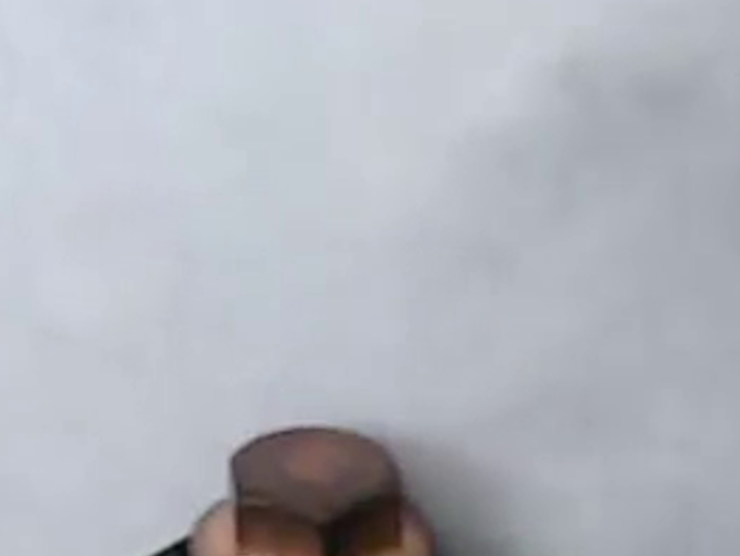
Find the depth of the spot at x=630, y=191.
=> 11.2 cm
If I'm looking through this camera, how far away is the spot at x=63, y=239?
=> 13.2 cm
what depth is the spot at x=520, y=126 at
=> 11.4 cm
